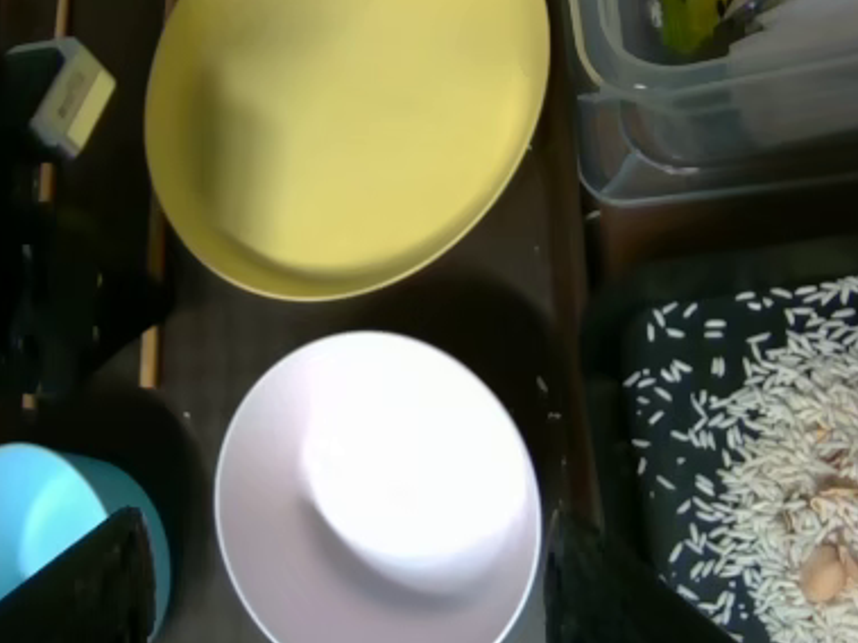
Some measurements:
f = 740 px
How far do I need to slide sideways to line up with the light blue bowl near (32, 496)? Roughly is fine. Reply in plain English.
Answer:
From here, 15 cm left.
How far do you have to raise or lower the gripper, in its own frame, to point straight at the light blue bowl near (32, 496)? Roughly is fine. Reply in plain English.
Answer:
The TCP, moving up or down in gripper coordinates to center on the light blue bowl near (32, 496), needs to go 16 cm down.
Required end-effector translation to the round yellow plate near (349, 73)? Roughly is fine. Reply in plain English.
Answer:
Looks like 0 cm right, 3 cm up and 26 cm forward.
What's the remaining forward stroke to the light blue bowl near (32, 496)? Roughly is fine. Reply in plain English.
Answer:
Approx. 21 cm.
